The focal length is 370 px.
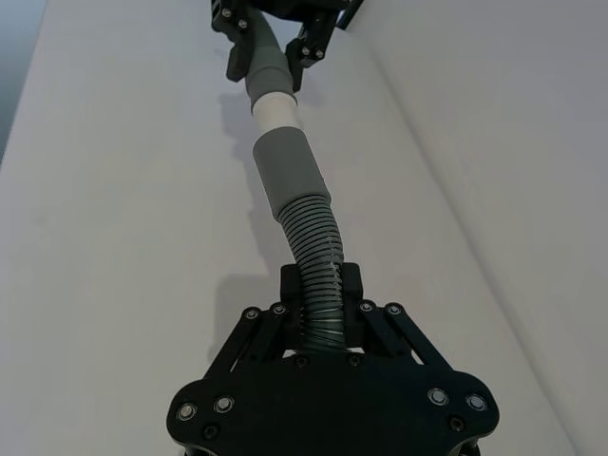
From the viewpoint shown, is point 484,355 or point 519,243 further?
point 519,243

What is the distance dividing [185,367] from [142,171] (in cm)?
15.6

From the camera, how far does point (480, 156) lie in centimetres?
45.1

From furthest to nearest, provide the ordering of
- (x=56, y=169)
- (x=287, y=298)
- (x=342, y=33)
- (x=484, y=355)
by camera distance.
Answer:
1. (x=342, y=33)
2. (x=484, y=355)
3. (x=56, y=169)
4. (x=287, y=298)

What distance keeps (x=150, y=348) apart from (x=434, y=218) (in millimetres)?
308

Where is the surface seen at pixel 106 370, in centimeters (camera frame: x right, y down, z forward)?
(-11.1, 7.9, 20.7)

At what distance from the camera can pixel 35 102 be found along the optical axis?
0.291 m

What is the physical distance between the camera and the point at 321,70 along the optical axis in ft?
1.645

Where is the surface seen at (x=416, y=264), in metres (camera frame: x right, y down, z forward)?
(0.105, 0.035, 0.354)

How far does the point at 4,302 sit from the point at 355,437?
214 mm

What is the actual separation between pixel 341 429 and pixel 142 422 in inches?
6.00

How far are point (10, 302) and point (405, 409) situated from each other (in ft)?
0.724

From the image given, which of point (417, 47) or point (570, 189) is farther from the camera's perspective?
point (417, 47)

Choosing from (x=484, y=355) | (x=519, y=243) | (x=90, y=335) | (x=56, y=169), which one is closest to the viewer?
(x=90, y=335)

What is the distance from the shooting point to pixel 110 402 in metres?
0.200

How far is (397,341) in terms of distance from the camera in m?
0.138

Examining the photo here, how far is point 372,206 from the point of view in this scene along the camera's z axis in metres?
0.376

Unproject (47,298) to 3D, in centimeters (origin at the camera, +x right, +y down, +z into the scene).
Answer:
(-15.0, 4.1, 21.5)

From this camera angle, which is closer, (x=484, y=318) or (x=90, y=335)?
(x=90, y=335)

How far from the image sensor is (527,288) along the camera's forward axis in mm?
389

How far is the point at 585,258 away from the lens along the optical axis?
346mm

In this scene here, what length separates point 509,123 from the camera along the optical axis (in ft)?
1.367
